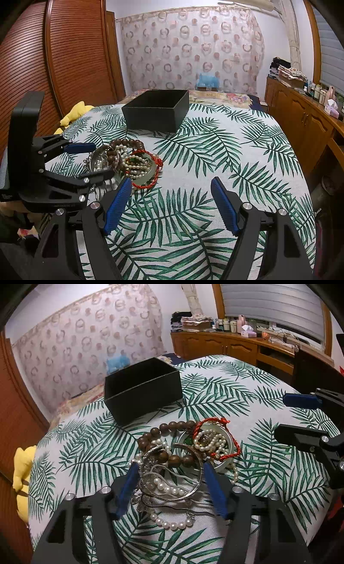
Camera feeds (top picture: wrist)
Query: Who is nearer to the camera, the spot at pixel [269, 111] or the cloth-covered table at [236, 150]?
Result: That would be the cloth-covered table at [236, 150].
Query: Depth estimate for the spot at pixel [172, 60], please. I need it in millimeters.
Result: It's about 1808 millimeters away.
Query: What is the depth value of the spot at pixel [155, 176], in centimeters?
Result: That's 19.0 centimeters.
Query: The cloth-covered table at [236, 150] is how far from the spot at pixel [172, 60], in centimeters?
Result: They're about 209.4 centimeters apart.
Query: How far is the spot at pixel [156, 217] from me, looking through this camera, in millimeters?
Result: It's about 144 millimeters away.
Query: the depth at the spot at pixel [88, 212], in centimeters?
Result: 6.2 centimeters.
